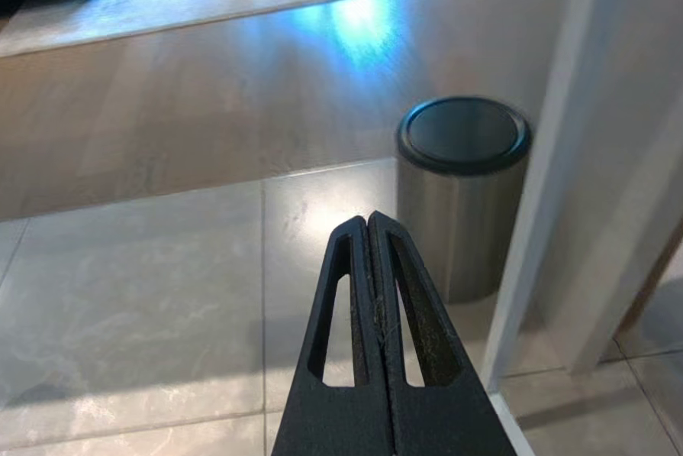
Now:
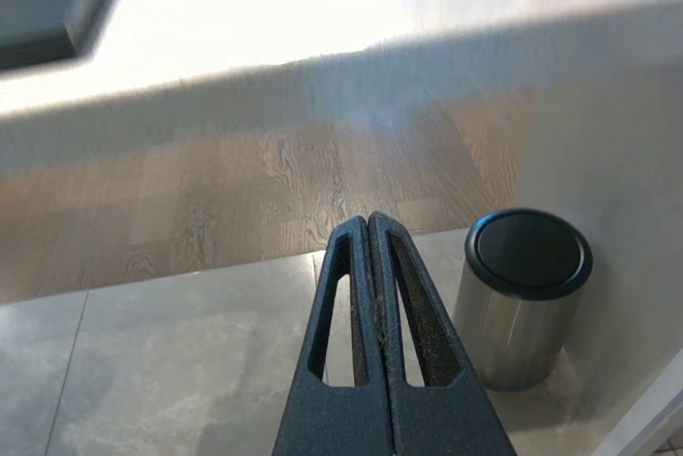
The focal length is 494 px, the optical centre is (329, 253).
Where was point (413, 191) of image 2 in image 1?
[373, 121]
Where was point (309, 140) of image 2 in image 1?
[271, 79]
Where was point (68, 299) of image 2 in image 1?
[7, 226]
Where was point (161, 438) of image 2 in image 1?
[83, 353]
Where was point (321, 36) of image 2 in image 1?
out of view
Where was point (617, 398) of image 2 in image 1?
[563, 297]
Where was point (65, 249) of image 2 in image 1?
[11, 181]
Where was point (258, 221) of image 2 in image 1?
[210, 152]
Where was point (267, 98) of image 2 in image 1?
out of view
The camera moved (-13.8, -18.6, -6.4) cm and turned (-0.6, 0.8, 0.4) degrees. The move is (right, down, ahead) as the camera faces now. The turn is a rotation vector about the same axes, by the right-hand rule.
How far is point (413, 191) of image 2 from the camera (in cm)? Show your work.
Match in image 1: (373, 121)
Lens distortion: small
With the camera's turn undone = (373, 121) rotated by (0.6, -0.8, -0.4) degrees = (365, 115)
Shift in y = 115 − 191 = -76 px
Pixels from centre = 115 − 253 = -138 px
Depth = (focal length × move down − pixels from centre × move ahead) / shift = (494 × (-18.6) − (-138) × (-6.4)) / (-76) = (-9188.4 − 883.2) / (-76) = -10071.6 / (-76) = 132.5 cm
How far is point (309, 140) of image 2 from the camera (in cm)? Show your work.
Match in image 1: (271, 79)
Lens distortion: small
With the camera's turn undone = (271, 79) rotated by (0.6, -0.8, -0.4) degrees = (263, 73)
Shift in y = 73 − 140 = -67 px
Pixels from centre = 73 − 253 = -180 px
Depth = (focal length × move down − pixels from centre × move ahead) / shift = (494 × (-18.6) − (-180) × (-6.4)) / (-67) = (-9188.4 − 1152) / (-67) = -10340.4 / (-67) = 154.3 cm
